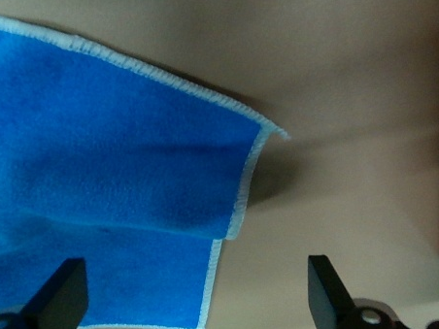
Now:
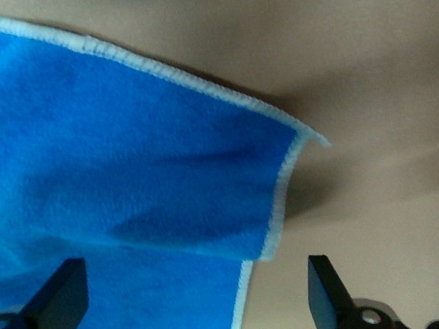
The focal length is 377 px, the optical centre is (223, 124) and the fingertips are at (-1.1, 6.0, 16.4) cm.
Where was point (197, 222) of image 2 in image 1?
[171, 204]
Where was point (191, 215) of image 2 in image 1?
[166, 198]
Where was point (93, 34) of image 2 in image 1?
[81, 33]
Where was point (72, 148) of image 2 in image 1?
[57, 137]
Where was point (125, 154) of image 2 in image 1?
[107, 143]
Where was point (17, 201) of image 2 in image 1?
[6, 184]
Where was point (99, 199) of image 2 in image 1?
[82, 183]
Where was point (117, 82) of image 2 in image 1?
[100, 77]
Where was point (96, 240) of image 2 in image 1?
[79, 220]
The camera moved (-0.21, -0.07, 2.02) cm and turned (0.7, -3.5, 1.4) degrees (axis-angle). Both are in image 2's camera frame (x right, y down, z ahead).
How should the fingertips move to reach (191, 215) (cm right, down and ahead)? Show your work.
Same point in image 1: (166, 198)
Lens distortion: small
Corrected for the turn = (166, 198) rotated by (-0.7, 3.5, -1.4) degrees = (191, 203)
Shift in y = 203 - 215 = -12 px
Pixels from centre = 203 - 124 = 79 px
Depth = (focal length * move down - pixels from centre * move ahead) / shift = (377 * (-0.07) - 79 * 2.02) / (-12) = (-26.39 - 159.58) / (-12) = -185.97 / (-12) = 15.5 cm
Right of the camera = (x - centre x) * depth / focal length = (191 - 223) * 15.5 / 377 = -1.3 cm
Down from the camera = (y - centre y) * depth / focal length = (215 - 124) * 15.5 / 377 = 3.7 cm
Offset = (right, down, depth) - fingertips = (-1.3, 3.7, 15.5) - (-1.1, 6.0, 16.4) = (-0.2, -2.3, -0.9) cm
Between the fingers? no
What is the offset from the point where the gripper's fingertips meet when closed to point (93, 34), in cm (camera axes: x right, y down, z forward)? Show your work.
Same point in image 1: (81, 33)
Lens distortion: small, but the point shifts too little to triangulate reliably
Depth ≈ 14.9 cm
Right of the camera = (x - centre x) * depth / focal length = (93 - 223) * 14.9 / 377 = -5.1 cm
Down from the camera = (y - centre y) * depth / focal length = (34 - 124) * 14.9 / 377 = -3.6 cm
Offset = (right, down, depth) - fingertips = (-5.1, -3.6, 14.9) - (-1.1, 6.0, 16.4) = (-4.0, -9.6, -1.5) cm
Between the fingers? no
